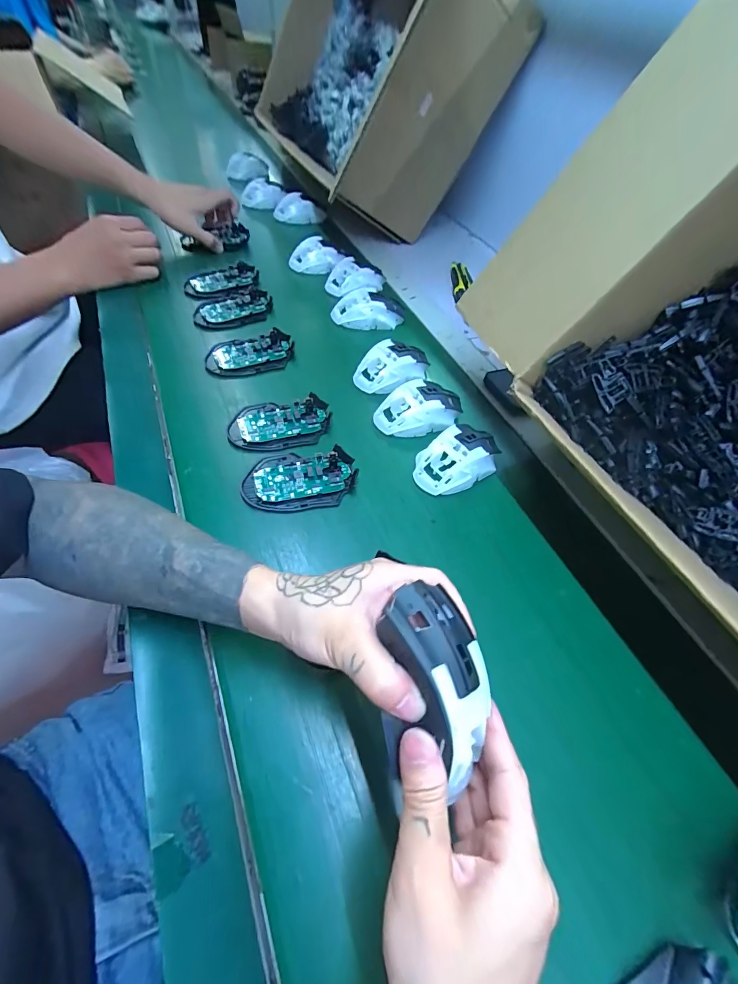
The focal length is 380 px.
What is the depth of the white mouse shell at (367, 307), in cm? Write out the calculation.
Edges: (330, 313), (404, 313)
Actual size ≈ 11.6 cm
Apparent size = 404 - 330 = 74 px
Depth = focal length × actual size / apparent size = 380 × 11.6 / 74 = 59.6 cm
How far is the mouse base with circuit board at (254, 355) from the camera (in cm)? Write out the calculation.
Edges: (205, 369), (294, 343)
Actual size ≈ 12.4 cm
Apparent size = √((294 - 205)² + (369 - 343)²) = 93 px
Depth = focal length × actual size / apparent size = 380 × 12.4 / 93 = 50.7 cm
